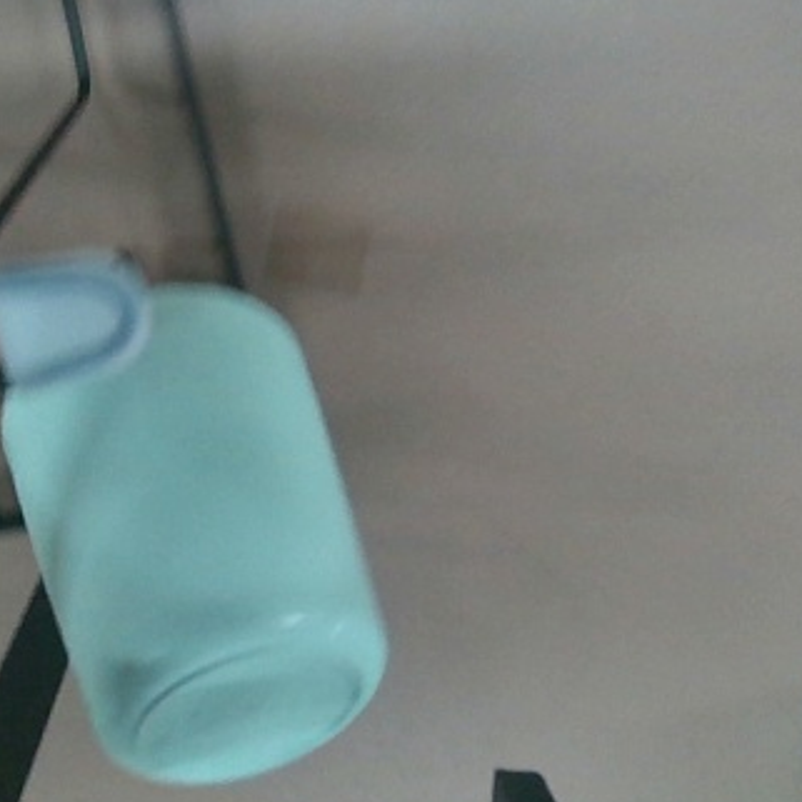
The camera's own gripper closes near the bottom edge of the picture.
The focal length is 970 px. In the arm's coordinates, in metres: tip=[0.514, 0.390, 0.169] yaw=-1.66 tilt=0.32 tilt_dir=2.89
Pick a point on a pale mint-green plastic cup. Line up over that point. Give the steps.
Pale mint-green plastic cup: pixel (198, 533)
Spot straight below the gripper: (231, 666)
Gap right in the image ≈ -0.008 m
Gap up in the image ≈ 0.020 m
Image right, in the arm's axes = (cos(yaw), sin(yaw)) = (cos(-1.66), sin(-1.66)) = (-0.089, -0.996)
Image up, in the arm's axes = (-sin(yaw), cos(yaw)) = (0.996, -0.089)
Move = gap right × image right + gap up × image up = -0.008 × (-0.089, -0.996) + 0.020 × (0.996, -0.089) = (0.021, 0.006) m
Target = tip + move = (0.514, 0.390) + (0.021, 0.006) = (0.535, 0.396) m
Length of the move = √(0.021² + 0.006²) = 0.022 m
Lined up before moving (within 0.02 m)? 0.022 ≥ 0.02, so no
